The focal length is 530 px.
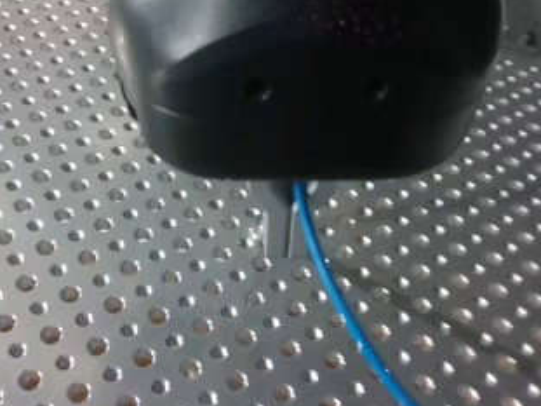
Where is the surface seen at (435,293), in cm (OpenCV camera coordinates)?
(8.3, 4.6, 27.0)

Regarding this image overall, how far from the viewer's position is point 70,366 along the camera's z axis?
21.2 cm

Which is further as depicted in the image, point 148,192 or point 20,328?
point 148,192

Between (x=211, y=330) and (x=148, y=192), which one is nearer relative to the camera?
(x=211, y=330)

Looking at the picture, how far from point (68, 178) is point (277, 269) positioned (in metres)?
0.118

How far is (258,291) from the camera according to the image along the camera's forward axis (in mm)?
250

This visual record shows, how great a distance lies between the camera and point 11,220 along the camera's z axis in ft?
0.820

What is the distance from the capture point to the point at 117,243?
0.253 metres

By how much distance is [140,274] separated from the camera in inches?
9.61

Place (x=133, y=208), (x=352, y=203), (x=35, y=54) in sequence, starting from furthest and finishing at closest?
(x=35, y=54) → (x=352, y=203) → (x=133, y=208)

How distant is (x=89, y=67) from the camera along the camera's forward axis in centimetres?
33.0

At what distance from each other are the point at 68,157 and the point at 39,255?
0.063m

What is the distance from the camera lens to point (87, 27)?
353 millimetres

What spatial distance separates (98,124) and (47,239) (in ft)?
0.268

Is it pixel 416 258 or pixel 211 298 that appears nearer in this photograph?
pixel 211 298

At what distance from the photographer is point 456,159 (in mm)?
332

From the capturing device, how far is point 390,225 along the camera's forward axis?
289 millimetres

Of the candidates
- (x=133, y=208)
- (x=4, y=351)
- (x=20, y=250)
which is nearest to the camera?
(x=4, y=351)

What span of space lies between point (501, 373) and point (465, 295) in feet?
0.133

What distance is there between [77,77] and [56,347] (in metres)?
0.175

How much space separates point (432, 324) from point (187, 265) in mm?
121

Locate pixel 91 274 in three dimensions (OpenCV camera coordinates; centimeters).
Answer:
(-8.3, 3.3, 24.0)

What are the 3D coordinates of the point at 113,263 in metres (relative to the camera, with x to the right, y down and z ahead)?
(-0.074, 0.029, 0.245)
